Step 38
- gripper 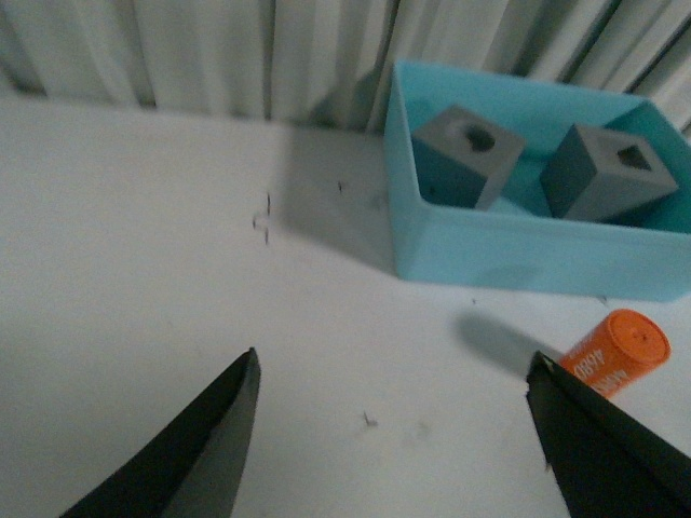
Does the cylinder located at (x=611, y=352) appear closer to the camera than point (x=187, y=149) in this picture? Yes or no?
yes
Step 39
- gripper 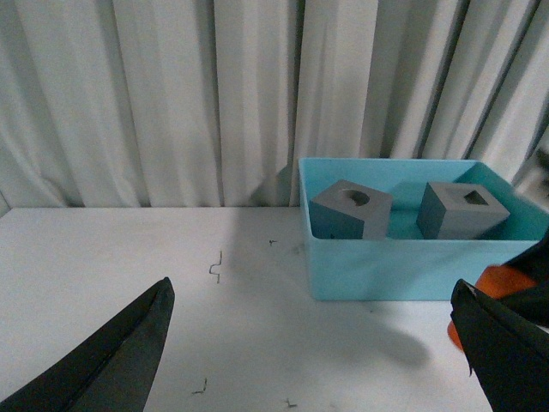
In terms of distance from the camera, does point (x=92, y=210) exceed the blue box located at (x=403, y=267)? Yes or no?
yes
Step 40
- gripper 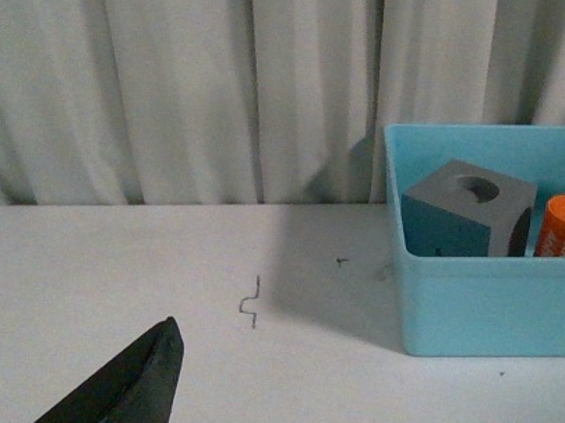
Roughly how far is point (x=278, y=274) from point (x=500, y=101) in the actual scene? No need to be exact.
29 cm
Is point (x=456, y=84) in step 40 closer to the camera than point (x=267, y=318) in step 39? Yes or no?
no
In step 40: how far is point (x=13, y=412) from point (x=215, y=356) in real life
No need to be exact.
15 cm
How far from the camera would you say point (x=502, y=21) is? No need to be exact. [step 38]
45 cm
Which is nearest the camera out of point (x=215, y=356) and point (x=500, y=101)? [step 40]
point (x=215, y=356)
